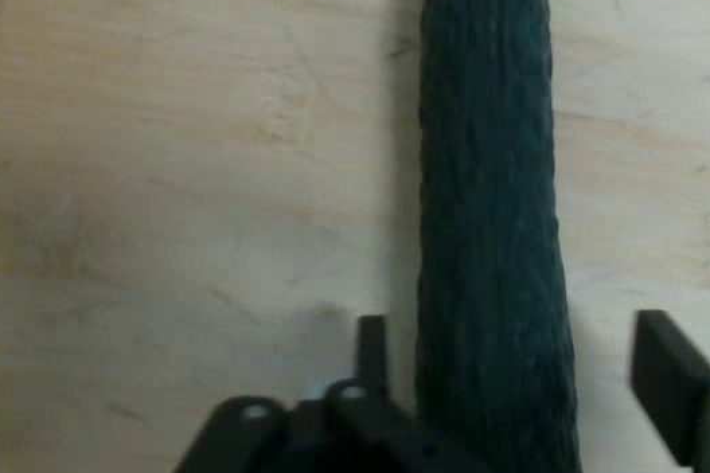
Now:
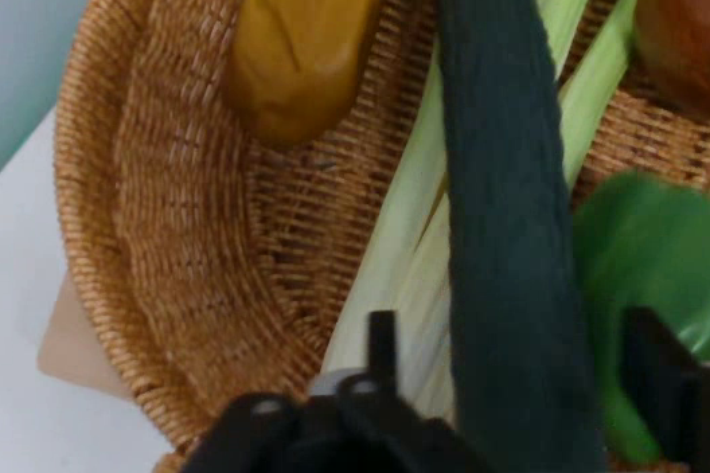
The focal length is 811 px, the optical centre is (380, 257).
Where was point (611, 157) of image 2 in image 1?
out of view
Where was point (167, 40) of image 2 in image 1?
out of view
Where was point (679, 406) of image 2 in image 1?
on the gripper
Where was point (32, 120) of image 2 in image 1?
out of view
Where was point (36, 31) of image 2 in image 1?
out of view
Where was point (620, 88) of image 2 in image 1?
out of view
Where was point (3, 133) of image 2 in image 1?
out of view
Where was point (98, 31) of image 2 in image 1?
out of view
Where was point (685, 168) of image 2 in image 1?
out of view
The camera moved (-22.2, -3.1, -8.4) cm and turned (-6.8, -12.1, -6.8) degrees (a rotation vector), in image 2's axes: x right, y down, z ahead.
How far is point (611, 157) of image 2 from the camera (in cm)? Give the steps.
Same point in image 1: out of view, so can't triangulate
Depth by eye ≈ 32.4 cm
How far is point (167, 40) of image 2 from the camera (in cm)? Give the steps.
Same point in image 1: out of view, so can't triangulate
Depth by eye ≈ 31.7 cm
